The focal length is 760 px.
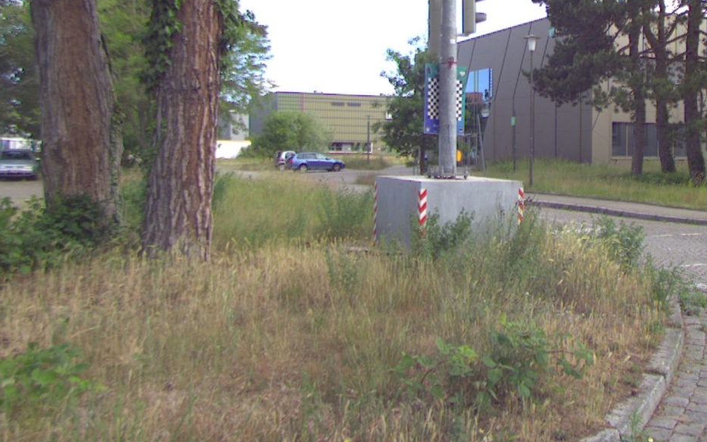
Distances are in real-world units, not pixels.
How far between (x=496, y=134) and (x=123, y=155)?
1891 inches

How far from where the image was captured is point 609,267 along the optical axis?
23.3 ft

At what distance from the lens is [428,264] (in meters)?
7.11

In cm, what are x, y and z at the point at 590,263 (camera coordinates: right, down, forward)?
(233, 41, 726)

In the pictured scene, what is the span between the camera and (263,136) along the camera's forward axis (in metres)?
67.3

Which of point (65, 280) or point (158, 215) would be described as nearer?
point (65, 280)

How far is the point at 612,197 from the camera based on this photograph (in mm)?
21697

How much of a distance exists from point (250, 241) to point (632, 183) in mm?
21589

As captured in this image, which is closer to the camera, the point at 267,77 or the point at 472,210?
the point at 472,210

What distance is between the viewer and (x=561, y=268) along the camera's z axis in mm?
7187

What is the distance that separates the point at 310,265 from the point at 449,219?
1419 millimetres

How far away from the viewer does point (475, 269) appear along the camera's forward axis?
7.58 meters

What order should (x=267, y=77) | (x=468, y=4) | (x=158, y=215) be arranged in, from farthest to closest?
(x=267, y=77) → (x=468, y=4) → (x=158, y=215)

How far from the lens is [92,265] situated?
7572mm

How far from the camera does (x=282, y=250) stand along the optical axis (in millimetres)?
8173

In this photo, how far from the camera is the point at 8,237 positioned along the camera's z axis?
7.27 metres

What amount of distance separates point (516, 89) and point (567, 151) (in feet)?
25.3

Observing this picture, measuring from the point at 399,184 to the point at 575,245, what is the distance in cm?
230

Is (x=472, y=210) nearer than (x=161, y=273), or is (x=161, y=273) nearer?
(x=161, y=273)

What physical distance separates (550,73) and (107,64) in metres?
25.8

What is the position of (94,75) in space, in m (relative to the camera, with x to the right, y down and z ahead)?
(-2.65, -1.47, 8.26)

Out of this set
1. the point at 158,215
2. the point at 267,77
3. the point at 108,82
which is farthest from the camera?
the point at 267,77

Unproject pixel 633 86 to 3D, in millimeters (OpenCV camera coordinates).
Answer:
(10325, -4716, 26518)
